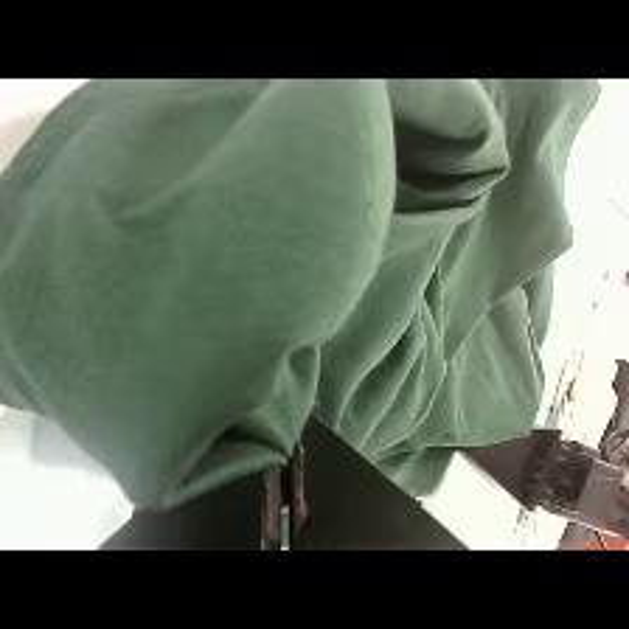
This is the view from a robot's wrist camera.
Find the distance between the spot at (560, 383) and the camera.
~84.0 cm

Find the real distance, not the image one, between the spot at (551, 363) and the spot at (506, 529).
~22.6 cm

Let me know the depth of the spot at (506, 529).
~84.2 cm

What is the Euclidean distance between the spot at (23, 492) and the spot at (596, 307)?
~83.7 cm

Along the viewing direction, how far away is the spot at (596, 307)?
~88.5 cm

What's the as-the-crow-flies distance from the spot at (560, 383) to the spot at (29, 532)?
~75.5 cm

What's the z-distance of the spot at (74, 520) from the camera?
~22.3 cm

